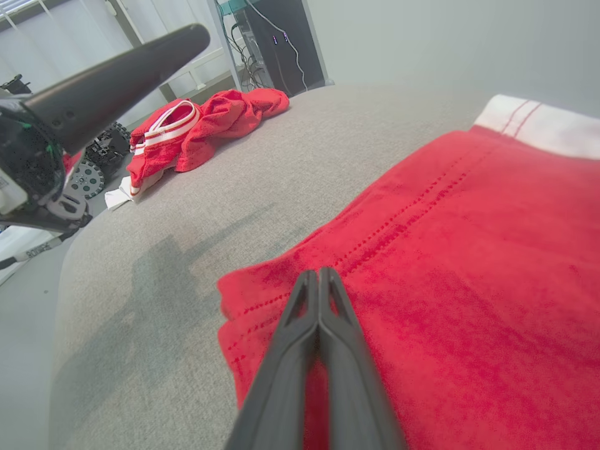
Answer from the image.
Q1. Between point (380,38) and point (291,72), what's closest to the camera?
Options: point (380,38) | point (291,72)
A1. point (380,38)

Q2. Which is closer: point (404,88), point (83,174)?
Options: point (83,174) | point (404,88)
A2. point (404,88)

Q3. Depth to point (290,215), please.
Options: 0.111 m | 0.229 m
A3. 0.229 m

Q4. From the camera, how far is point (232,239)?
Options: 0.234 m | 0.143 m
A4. 0.234 m

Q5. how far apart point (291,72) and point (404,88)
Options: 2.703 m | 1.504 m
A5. 1.504 m

